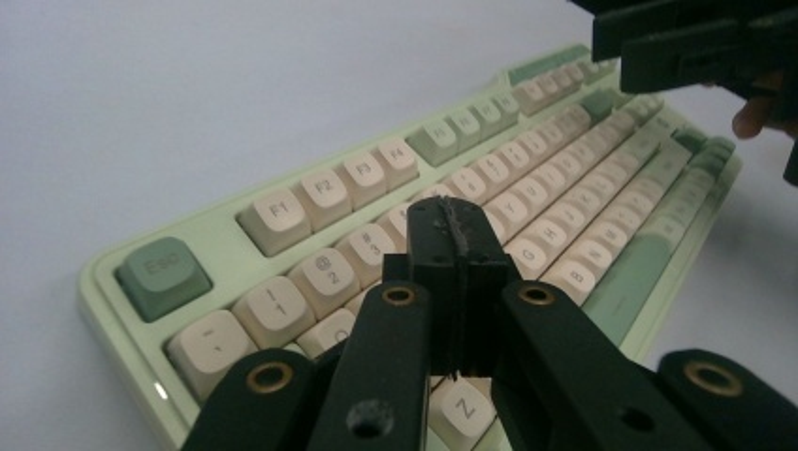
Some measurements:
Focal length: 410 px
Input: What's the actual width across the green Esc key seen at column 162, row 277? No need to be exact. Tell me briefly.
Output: I'd say 19 millimeters.
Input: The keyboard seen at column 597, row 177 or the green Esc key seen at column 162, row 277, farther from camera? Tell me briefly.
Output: The keyboard, I'd say.
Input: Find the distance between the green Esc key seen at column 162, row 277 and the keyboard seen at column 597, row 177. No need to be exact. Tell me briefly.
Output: 197 millimeters
